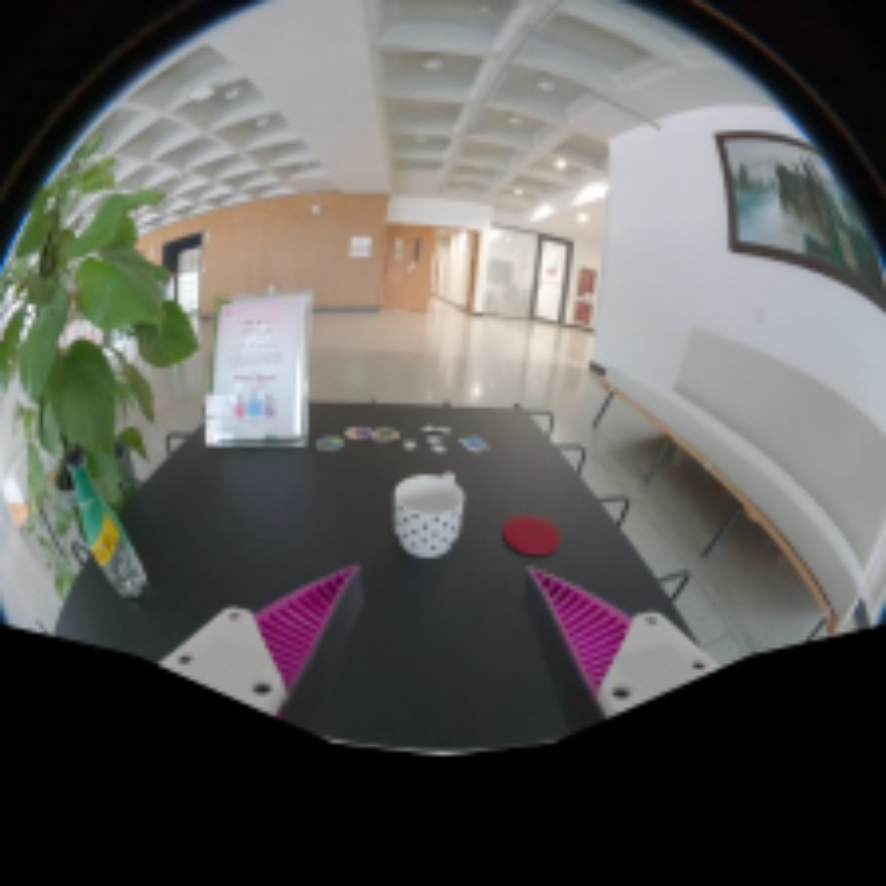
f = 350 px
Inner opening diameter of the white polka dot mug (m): 0.082
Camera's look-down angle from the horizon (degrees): 25
